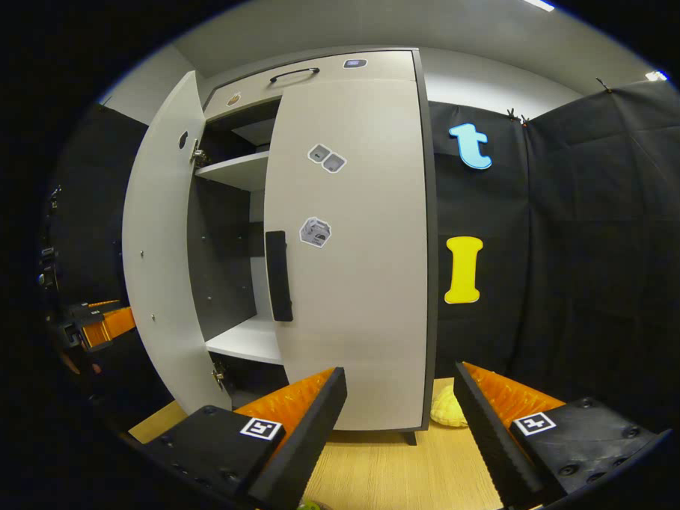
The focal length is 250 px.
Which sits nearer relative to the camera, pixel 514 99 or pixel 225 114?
pixel 225 114

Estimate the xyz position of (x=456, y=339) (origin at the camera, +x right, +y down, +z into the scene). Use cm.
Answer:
(51.2, 44.2, 92.7)

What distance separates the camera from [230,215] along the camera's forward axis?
63.8 centimetres

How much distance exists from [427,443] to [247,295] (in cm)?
71.7

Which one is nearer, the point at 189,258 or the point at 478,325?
the point at 189,258

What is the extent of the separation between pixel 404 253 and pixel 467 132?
96.8 centimetres

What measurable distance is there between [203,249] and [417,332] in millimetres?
519

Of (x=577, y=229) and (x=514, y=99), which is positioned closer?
(x=577, y=229)

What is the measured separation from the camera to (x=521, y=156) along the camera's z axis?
0.834 metres

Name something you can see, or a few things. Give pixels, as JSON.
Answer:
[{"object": "wooden table", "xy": [399, 473]}]

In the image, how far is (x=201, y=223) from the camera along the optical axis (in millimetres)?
517

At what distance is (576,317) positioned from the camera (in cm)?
54.4

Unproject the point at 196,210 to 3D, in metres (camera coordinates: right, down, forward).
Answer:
(-0.351, -0.119, 0.492)

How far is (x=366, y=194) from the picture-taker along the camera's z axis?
35.1 centimetres

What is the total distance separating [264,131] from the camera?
59.8 centimetres

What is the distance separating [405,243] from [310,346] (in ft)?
0.820

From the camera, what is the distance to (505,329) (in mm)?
887

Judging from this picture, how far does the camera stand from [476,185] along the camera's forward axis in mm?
882
